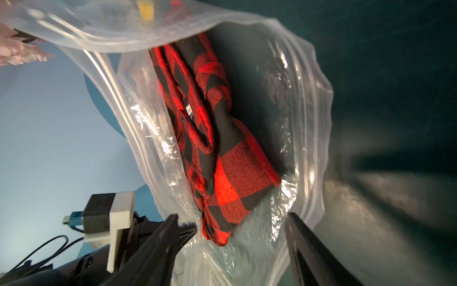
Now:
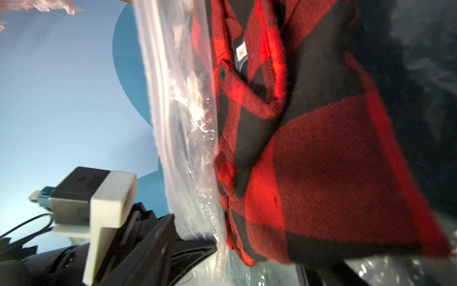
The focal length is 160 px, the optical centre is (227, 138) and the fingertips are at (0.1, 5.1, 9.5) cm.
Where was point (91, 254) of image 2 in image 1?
[112, 249]
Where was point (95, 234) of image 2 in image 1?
[114, 235]
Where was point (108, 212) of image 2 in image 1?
[121, 218]
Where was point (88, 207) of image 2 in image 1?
[108, 218]
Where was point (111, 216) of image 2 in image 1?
[123, 221]
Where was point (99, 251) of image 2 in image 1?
[116, 246]
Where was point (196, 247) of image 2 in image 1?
[183, 231]
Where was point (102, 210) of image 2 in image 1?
[117, 218]
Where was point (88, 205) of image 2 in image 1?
[108, 217]
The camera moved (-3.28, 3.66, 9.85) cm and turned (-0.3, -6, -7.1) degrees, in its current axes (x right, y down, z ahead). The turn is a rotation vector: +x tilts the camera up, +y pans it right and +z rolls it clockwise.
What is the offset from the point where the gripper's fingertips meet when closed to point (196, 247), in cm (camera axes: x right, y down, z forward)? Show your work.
In image 1: (183, 231)
Lens distortion: small, but non-square pixels can throw off triangulation
Depth by eye ~ 16.7 cm
Right of the camera ~ -3.2 cm
Down from the camera ~ 10.6 cm
From the fingertips = (right, down, depth) - fingertips = (-3.2, 10.6, 16.7) - (0.1, 5.1, 9.5) = (-3.3, 5.5, 7.2) cm
If I closed now, would that point be between the fingertips? no
